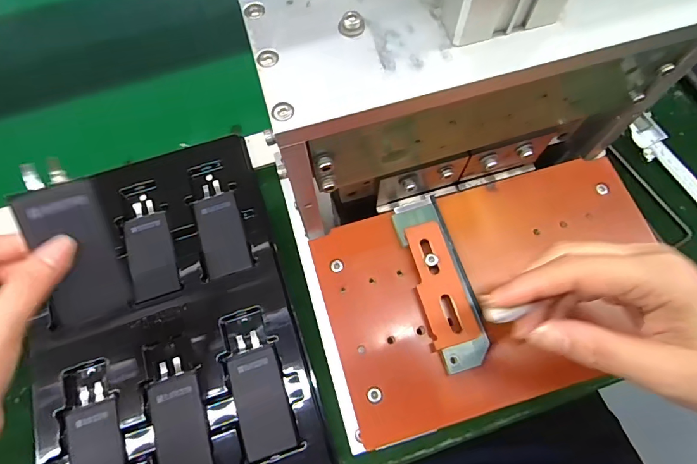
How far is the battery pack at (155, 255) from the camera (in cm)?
41.5
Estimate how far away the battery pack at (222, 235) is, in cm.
42.4
